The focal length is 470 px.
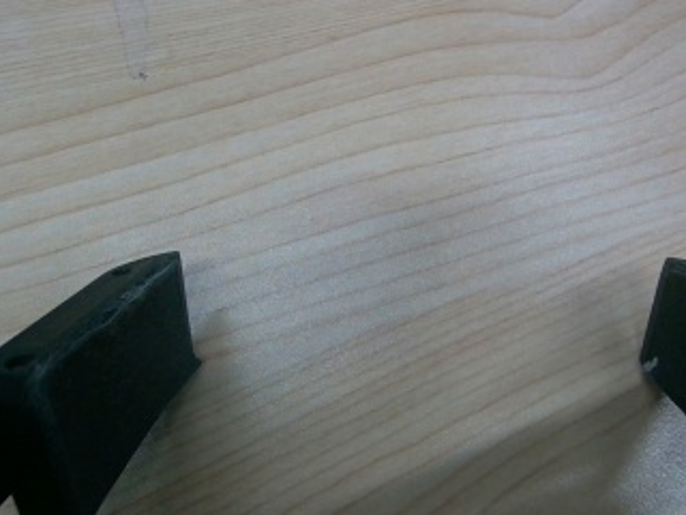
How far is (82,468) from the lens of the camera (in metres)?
0.064

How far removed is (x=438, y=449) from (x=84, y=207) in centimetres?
11.2

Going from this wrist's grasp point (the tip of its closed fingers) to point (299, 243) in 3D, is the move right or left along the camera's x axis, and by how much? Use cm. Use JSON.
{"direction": "left", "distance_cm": 2.9}

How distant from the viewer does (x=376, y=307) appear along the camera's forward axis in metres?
0.119

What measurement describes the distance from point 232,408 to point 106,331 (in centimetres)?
5.1

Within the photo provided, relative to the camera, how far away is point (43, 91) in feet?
0.478

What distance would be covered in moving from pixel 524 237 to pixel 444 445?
5.9 centimetres

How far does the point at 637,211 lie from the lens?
12.8cm

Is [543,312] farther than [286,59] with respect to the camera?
No

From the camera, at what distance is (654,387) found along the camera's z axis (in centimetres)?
11.2

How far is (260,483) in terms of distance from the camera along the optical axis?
0.107 metres

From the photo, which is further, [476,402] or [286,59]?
[286,59]

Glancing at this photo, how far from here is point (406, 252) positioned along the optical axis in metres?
0.124

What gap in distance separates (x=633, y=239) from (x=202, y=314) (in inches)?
4.68

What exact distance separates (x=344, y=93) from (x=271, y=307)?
7.0 cm

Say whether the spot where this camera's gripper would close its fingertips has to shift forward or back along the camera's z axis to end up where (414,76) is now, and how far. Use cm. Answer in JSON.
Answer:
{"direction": "forward", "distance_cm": 3.3}

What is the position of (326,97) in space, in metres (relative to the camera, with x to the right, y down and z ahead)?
(-0.005, -0.049, 0.143)

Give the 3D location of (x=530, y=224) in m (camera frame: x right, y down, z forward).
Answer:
(0.053, -0.009, 0.127)

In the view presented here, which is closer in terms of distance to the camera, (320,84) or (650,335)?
(650,335)

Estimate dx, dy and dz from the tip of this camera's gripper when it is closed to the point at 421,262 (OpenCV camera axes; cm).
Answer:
(0.4, -0.6, 1.1)

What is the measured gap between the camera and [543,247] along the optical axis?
125mm

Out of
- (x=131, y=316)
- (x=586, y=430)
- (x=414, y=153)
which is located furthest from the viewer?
(x=414, y=153)

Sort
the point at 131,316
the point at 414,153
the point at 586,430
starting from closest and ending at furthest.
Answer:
the point at 131,316, the point at 586,430, the point at 414,153

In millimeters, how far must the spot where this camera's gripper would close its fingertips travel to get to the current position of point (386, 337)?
15

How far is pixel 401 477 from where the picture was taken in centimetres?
10.7

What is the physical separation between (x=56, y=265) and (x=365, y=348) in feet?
0.271

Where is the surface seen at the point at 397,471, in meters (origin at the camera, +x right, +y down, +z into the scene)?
(0.013, 0.050, 0.107)
